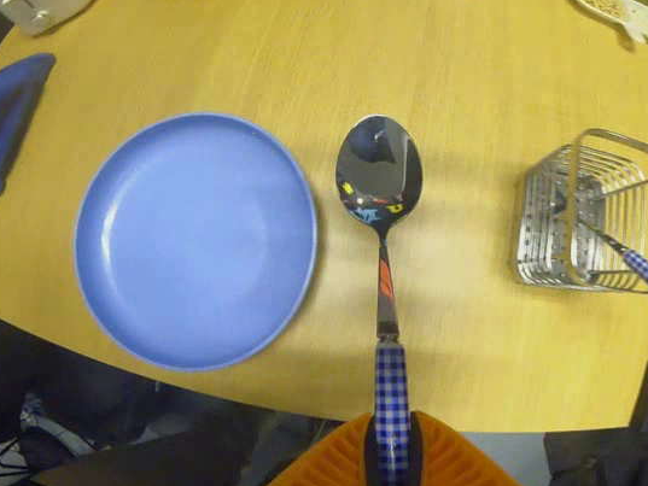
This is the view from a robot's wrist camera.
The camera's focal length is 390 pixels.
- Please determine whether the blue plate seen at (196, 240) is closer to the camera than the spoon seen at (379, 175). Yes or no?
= No
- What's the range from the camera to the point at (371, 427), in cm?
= 12
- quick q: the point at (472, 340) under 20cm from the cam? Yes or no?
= No
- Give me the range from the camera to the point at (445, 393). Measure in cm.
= 26
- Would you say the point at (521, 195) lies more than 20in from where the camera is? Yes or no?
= No
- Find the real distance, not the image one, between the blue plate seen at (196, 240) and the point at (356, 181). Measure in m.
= 0.16
